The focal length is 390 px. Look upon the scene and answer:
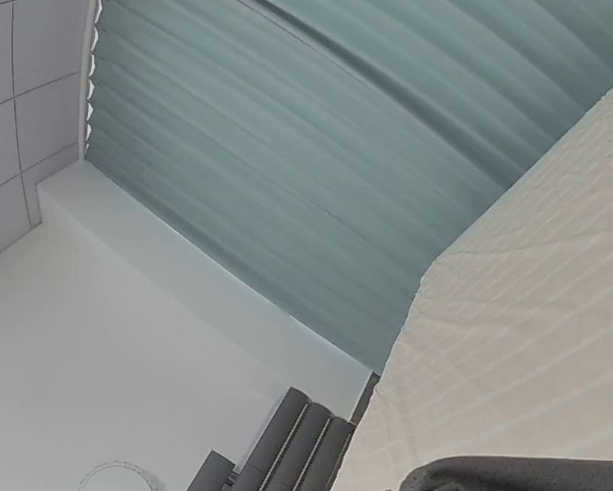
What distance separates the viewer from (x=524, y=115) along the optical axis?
4.684ft

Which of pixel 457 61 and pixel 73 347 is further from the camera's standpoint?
pixel 73 347

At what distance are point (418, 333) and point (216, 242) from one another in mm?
1925

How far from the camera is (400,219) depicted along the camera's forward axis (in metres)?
1.998

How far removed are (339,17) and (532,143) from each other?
3.309 feet

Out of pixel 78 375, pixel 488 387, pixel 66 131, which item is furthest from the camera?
pixel 66 131

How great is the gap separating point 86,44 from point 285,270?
2.023 metres

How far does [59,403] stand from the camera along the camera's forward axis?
7.423ft

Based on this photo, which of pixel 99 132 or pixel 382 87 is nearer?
pixel 382 87

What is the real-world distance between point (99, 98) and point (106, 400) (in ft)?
6.614

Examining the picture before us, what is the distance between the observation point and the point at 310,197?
220.6cm

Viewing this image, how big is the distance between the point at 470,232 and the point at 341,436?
5.629 ft

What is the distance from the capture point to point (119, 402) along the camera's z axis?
2.393 metres

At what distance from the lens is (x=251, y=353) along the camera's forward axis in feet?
8.494

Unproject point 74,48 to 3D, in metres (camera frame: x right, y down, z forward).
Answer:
(-1.543, -1.281, 2.299)

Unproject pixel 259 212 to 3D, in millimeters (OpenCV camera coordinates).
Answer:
(-293, -203, 2447)

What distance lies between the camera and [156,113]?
2416 millimetres

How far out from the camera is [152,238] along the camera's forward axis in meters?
2.848

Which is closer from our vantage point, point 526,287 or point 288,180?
point 526,287

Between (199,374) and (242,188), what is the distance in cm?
131.2

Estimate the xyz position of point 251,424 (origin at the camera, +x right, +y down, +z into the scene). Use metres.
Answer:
(-0.416, 1.225, 2.553)

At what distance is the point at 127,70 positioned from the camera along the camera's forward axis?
2.349 meters

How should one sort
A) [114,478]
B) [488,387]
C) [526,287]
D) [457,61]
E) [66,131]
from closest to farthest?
[488,387] → [526,287] → [457,61] → [114,478] → [66,131]
